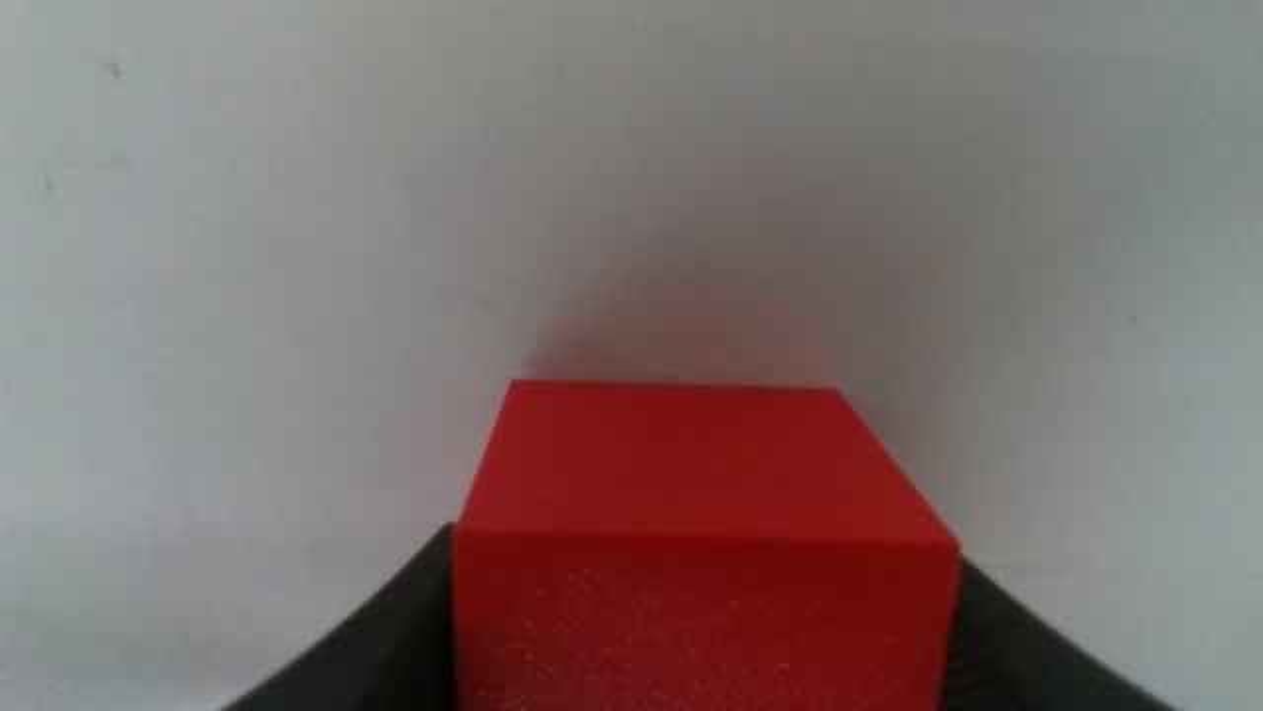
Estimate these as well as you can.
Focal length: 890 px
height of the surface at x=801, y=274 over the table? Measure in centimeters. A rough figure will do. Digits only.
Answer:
0
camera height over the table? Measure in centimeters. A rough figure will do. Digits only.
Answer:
13
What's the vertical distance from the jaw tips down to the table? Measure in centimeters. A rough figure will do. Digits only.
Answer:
2
